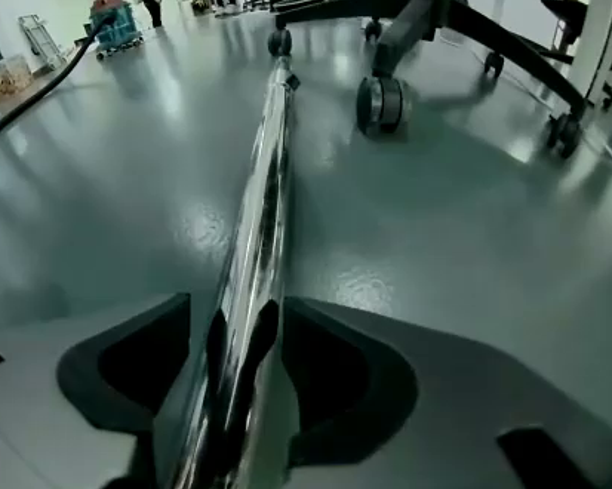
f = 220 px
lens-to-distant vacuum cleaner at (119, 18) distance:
0.64 m.
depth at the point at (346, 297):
0.15 m.
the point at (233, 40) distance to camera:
0.60 m.
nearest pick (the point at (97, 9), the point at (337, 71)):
The point at (337, 71).
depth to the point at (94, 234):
0.15 m.
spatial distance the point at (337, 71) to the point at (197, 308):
0.47 m.
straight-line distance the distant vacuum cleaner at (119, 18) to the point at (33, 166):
1.57 m.
